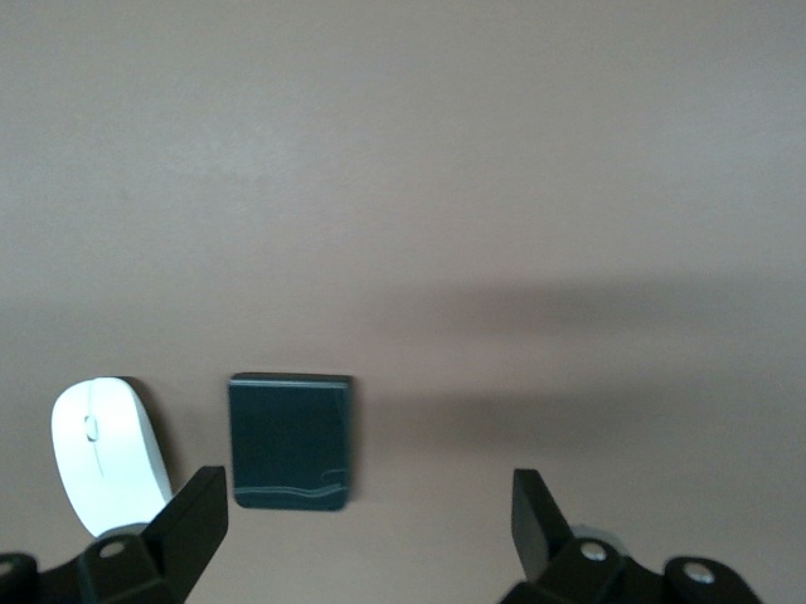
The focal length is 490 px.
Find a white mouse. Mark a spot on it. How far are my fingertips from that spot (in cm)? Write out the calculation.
Where the fingertips would meet: at (374, 481), depth ≈ 16.4 cm
White mouse: at (110, 464), depth ≈ 29.5 cm
Forward = object depth - fingertip depth = 29.5 - 16.4 = 13.1 cm
Right of the fingertips ≈ -17.0 cm
Down from the fingertips ≈ 3.9 cm
Distance = √(forward² + right² + down²) = √(13.1² + (-17.0)² + 3.9²) = 21.8 cm
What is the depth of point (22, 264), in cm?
29.8
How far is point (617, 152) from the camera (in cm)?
27.4
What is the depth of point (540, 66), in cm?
26.9
